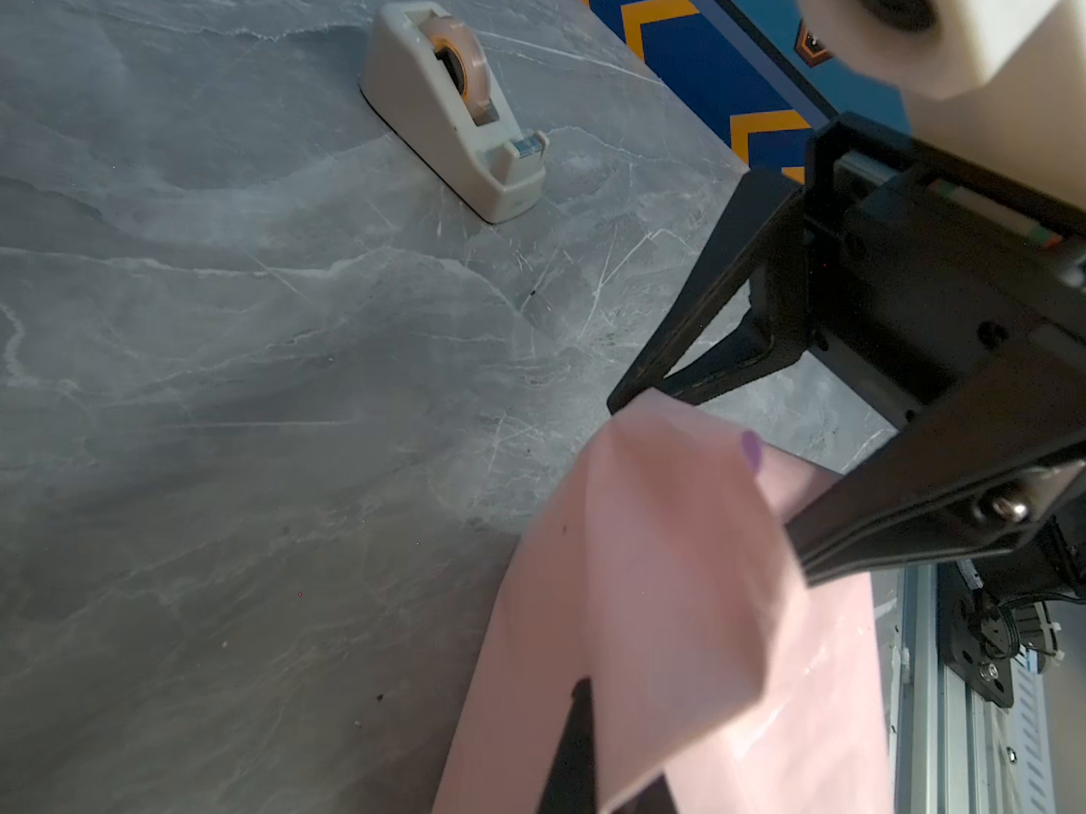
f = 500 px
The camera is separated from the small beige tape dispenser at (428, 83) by 11 inches.
